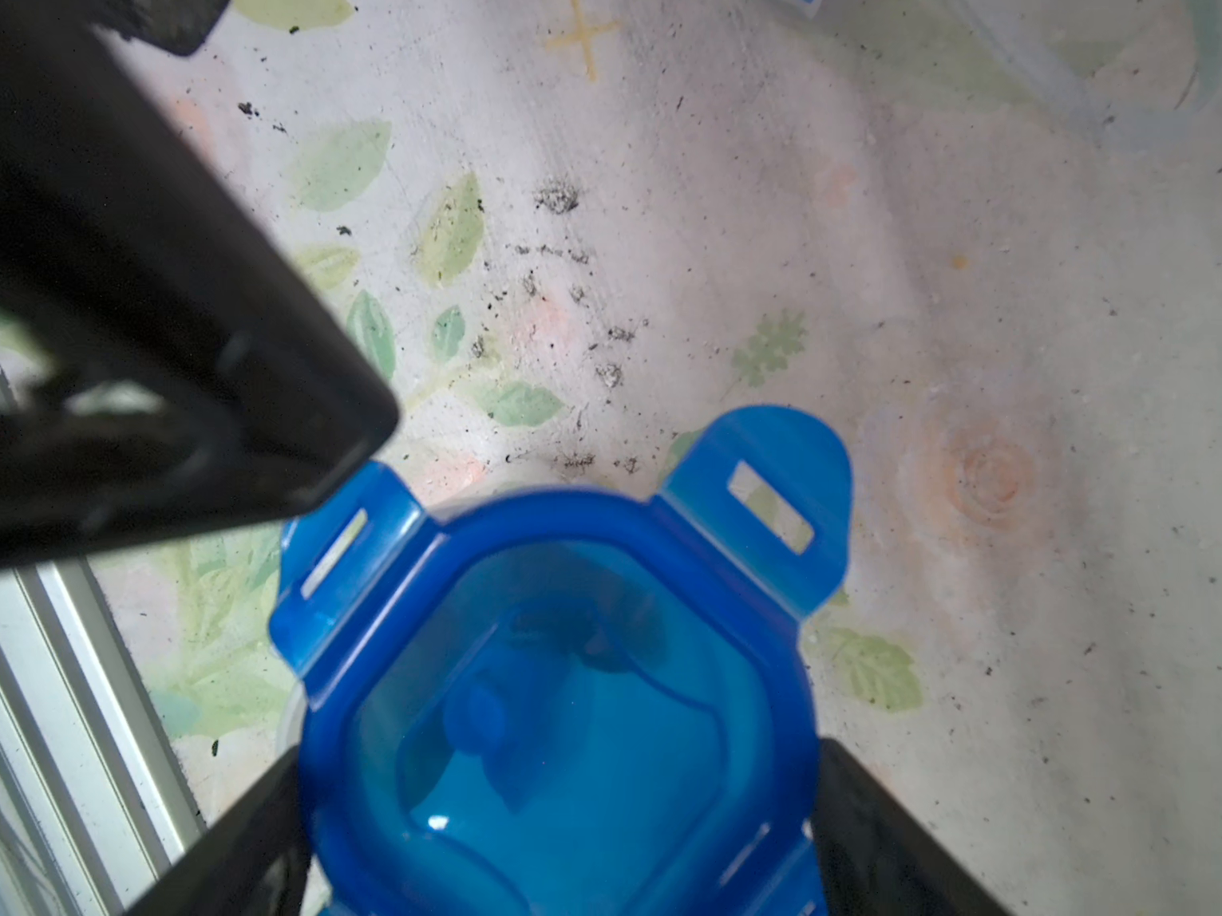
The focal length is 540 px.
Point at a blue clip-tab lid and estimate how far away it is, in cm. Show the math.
Position in the image: (551, 704)
Edge pixels: (286, 661), (802, 661)
Apparent size = 802 − 286 = 516 px
Actual size ≈ 8.1 cm
Distance from the camera = focal length × actual size ÷ apparent size = 540 × 8.1 ÷ 516 = 8.5 cm
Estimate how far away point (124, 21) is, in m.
0.088
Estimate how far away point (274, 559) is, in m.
0.235
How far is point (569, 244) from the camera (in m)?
0.222
